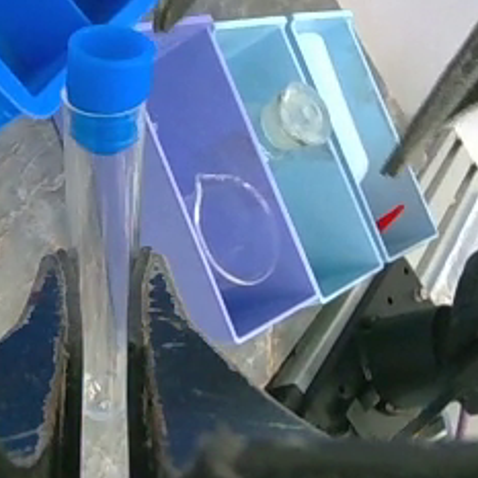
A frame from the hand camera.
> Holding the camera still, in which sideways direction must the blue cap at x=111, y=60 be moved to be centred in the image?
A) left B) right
B
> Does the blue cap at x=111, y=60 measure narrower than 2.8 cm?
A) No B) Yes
B
